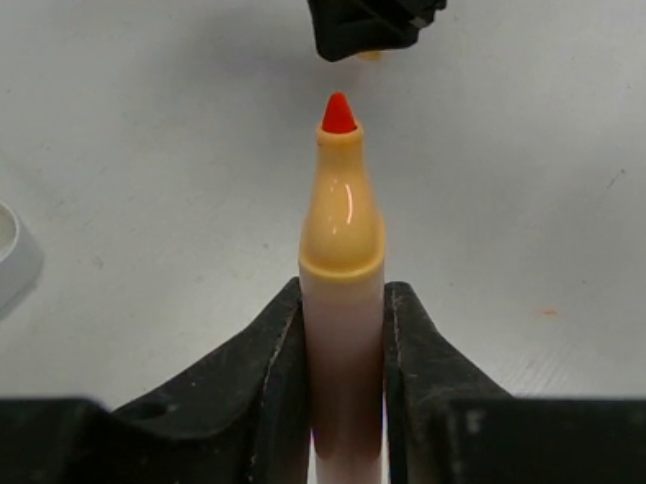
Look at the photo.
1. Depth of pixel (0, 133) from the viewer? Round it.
~37 centimeters
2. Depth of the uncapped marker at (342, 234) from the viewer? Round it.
~10 centimeters
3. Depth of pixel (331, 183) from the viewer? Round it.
~10 centimeters
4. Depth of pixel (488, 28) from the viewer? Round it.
~45 centimeters
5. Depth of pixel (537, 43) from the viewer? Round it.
~45 centimeters
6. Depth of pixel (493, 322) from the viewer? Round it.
~37 centimeters
